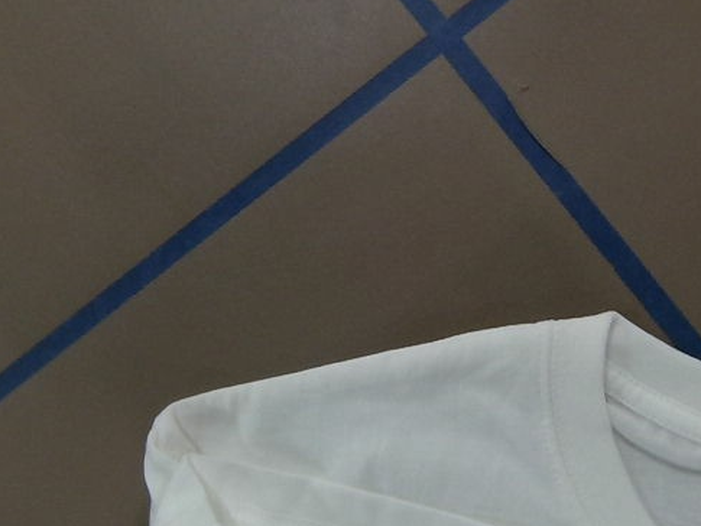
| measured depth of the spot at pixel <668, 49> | 25.1 centimeters |
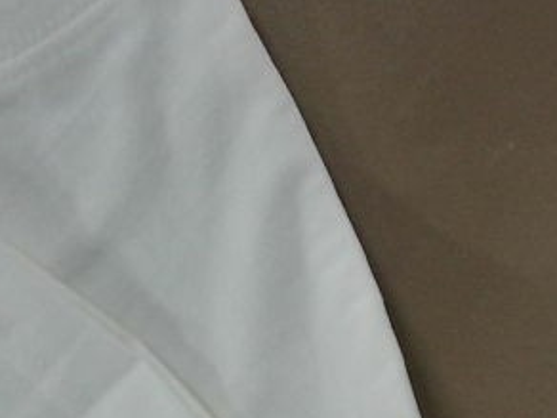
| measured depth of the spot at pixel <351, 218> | 19.3 centimeters |
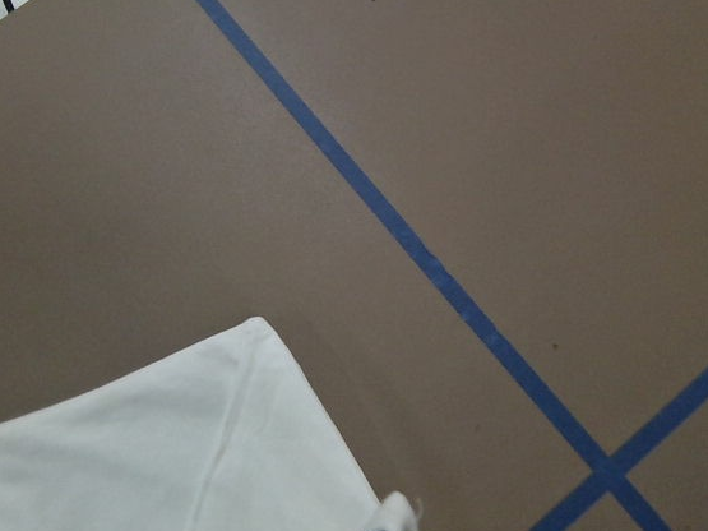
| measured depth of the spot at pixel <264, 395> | 28.7 centimeters |
